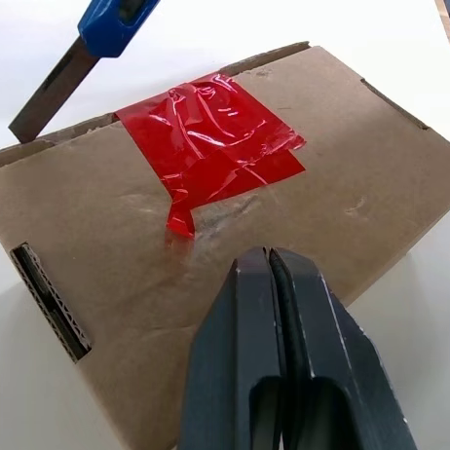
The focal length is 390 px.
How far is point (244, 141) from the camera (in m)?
0.142
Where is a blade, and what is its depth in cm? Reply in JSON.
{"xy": [53, 89], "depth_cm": 12.3}
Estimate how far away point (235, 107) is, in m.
0.153
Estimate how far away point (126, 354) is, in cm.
9.1
